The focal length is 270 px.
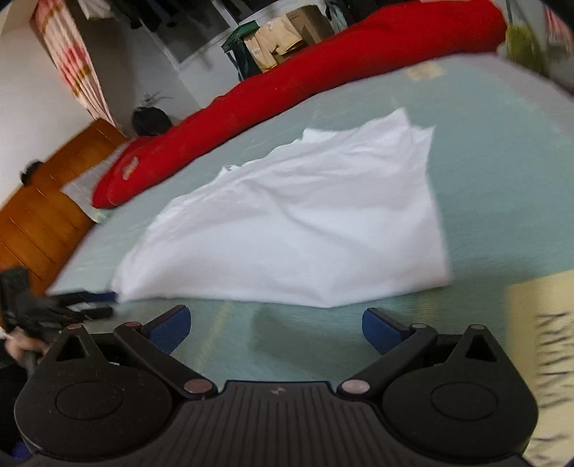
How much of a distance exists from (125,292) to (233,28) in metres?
2.36

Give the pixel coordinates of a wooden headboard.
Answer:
(40, 216)

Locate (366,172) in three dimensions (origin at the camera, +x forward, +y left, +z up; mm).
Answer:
(234, -79, 69)

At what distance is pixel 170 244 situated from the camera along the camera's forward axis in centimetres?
36.7

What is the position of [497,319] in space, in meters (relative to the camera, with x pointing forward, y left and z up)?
(0.102, -0.114, -0.039)

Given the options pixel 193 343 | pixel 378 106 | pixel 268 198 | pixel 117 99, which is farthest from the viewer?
pixel 117 99

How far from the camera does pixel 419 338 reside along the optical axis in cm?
8.1

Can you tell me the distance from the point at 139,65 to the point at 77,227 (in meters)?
1.58

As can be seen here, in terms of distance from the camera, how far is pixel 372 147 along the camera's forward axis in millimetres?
260

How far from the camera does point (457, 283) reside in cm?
13.0

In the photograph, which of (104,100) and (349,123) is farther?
(104,100)

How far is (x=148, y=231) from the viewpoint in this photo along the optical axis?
18.79 inches

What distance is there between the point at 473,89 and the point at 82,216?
1690mm

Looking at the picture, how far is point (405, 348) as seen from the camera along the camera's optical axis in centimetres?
7.6

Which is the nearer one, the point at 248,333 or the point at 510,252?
the point at 510,252

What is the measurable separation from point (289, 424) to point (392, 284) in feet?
0.41

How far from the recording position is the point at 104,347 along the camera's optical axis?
74 millimetres

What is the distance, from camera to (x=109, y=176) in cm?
116.5
